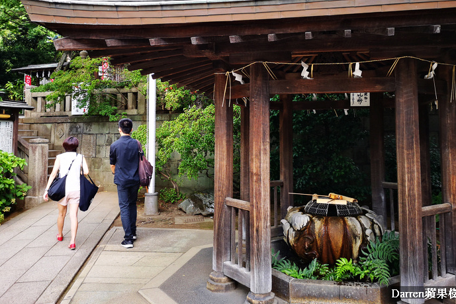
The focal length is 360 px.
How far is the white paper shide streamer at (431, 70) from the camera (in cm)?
410.9
